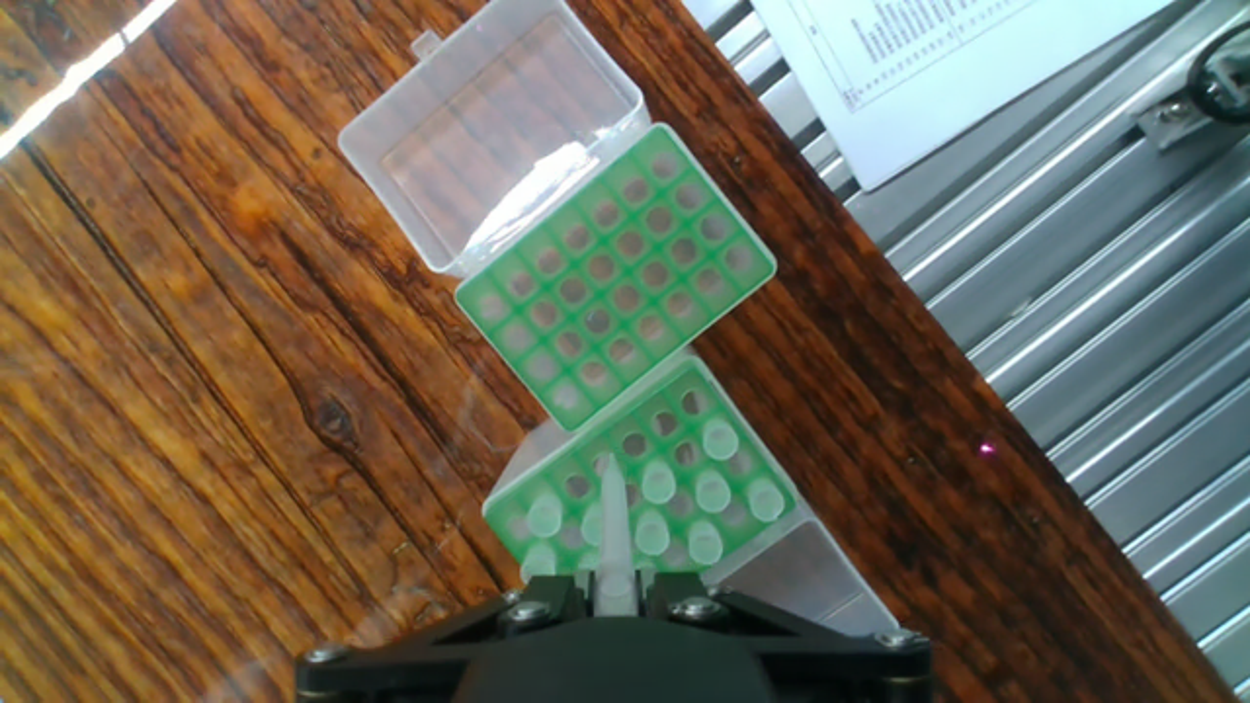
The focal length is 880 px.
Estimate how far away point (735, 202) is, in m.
0.521
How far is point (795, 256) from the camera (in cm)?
52.5
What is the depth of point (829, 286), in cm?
52.6
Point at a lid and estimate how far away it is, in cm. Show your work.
Position in the image: (514, 108)
Edge pixels: (385, 205), (593, 37)
Size in the image = √((593 - 385)² + (205 - 37)²) = 267 px
Real size ≈ 13.3 cm
Distance from the camera = focal length · real size / size in the image = 880 · 13.3 / 267 = 43.8 cm
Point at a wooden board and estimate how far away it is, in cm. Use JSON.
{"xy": [266, 413], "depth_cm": 54.2}
